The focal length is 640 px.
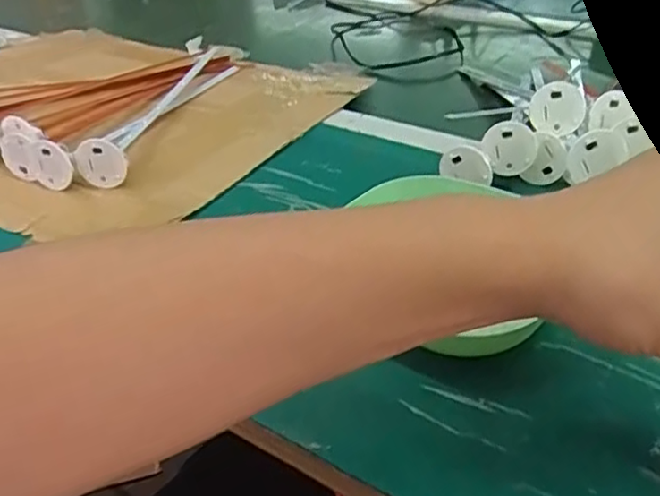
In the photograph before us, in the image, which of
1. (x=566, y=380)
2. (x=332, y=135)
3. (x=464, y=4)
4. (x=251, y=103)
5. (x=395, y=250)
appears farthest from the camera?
(x=464, y=4)

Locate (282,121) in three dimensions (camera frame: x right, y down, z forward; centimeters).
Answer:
(-4.5, -11.9, 60.2)

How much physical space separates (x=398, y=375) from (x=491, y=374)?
0.155 feet

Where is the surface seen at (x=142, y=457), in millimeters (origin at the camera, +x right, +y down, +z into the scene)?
(-60, 67, 205)

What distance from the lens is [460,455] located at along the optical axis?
28.3 centimetres

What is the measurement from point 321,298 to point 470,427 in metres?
0.138

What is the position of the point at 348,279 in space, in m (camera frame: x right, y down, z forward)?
(0.006, 0.010, 0.196)

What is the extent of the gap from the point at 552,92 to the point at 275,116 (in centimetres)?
25.5

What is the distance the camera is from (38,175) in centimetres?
49.9

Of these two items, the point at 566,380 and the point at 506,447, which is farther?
the point at 566,380

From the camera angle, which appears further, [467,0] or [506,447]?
[467,0]

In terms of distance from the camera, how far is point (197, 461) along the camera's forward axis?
1.959 feet

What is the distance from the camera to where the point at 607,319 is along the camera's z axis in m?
0.210

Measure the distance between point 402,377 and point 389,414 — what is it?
0.068 ft

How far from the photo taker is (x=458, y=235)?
0.202 metres

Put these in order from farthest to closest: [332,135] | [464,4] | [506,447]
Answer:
[464,4] → [332,135] → [506,447]

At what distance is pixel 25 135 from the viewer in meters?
0.495

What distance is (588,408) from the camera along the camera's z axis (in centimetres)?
30.5

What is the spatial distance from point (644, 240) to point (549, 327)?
0.150m

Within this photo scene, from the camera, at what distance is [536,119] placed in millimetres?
481

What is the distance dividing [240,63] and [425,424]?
0.571 metres

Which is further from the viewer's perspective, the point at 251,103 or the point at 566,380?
the point at 251,103

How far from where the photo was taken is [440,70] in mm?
771
